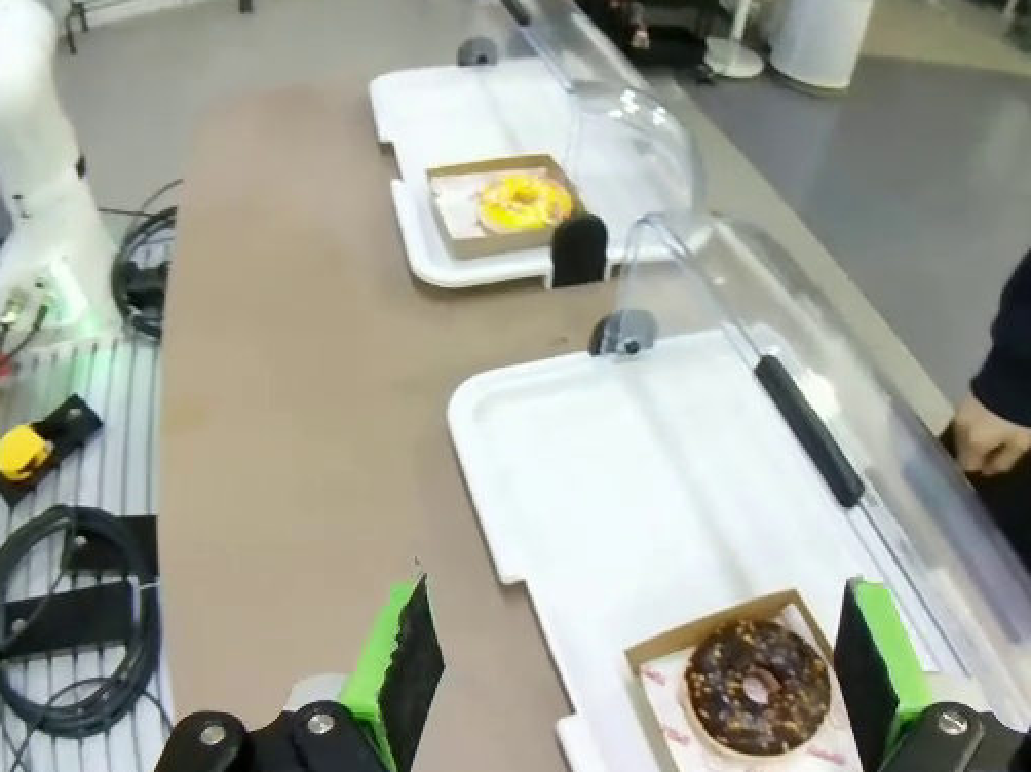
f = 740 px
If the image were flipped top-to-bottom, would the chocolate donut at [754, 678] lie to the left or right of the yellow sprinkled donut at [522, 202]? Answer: right
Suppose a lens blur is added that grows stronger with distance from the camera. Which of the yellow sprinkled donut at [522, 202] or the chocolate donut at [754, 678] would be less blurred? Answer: the chocolate donut
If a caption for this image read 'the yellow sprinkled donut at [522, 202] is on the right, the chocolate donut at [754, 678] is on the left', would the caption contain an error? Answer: yes
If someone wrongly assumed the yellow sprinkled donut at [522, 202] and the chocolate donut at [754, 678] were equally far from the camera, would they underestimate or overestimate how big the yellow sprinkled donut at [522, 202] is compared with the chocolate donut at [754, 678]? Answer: underestimate
